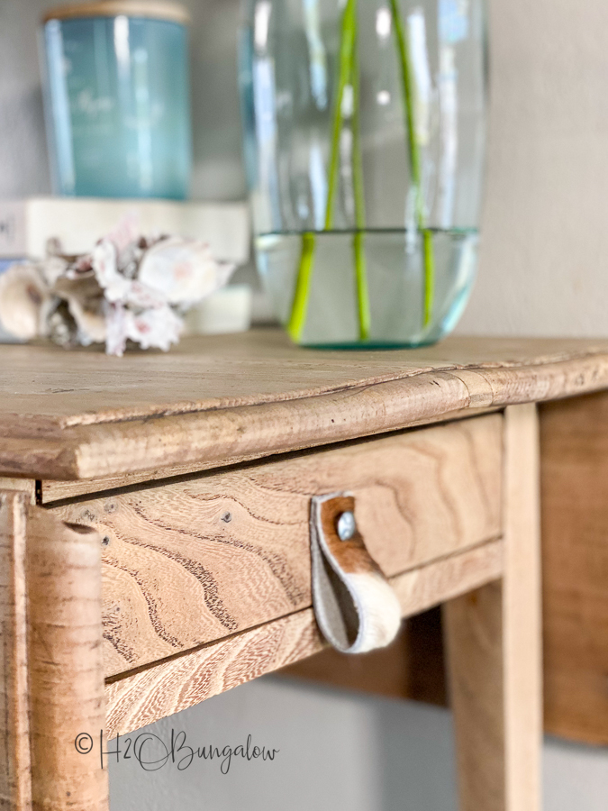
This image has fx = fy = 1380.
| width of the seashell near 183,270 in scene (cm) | 3.8 |
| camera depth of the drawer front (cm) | 59.8 |
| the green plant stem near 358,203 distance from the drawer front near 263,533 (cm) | 25.6 |
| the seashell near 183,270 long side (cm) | 5.3 |
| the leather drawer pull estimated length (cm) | 7.2 |
